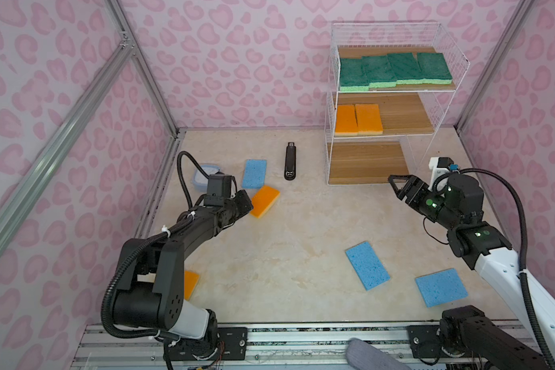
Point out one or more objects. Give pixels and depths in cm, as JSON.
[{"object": "black stapler", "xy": [290, 164], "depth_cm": 107.4}]
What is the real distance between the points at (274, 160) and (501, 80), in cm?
83.8
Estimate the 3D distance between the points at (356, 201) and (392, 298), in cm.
31.2
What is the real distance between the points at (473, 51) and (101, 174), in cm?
122.8
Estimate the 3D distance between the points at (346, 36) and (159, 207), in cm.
84.4
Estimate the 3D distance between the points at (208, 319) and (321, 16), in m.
0.87
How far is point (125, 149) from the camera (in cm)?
95.8
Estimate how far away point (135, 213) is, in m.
1.01
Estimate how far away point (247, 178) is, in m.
1.06
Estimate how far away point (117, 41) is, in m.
0.91
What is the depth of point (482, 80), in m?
1.07
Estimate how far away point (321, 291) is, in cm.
83.4
